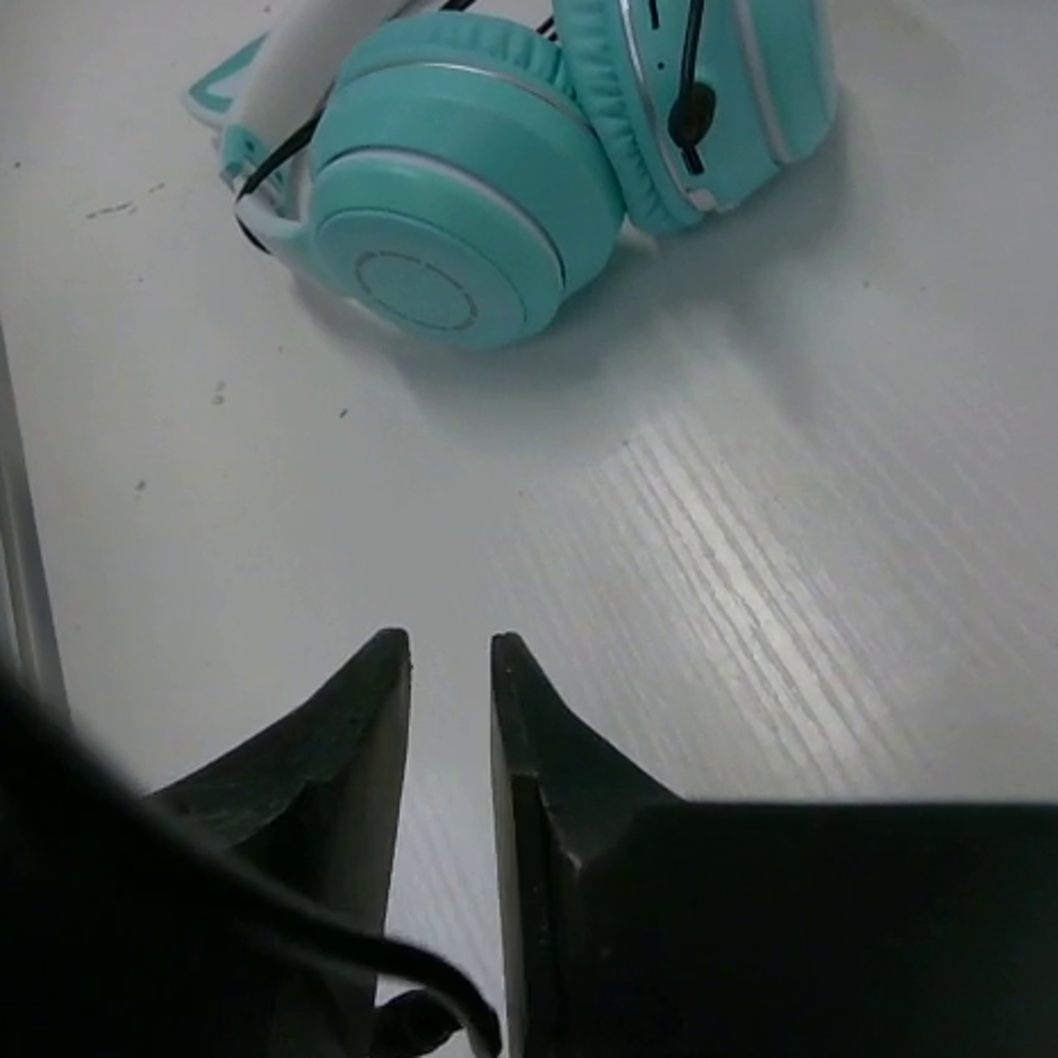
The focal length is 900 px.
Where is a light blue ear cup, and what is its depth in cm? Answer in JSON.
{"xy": [464, 198], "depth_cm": 19.7}
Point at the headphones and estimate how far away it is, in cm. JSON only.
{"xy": [484, 148], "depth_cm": 19.3}
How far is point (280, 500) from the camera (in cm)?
27.1
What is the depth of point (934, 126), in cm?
22.8
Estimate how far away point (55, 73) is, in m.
0.425
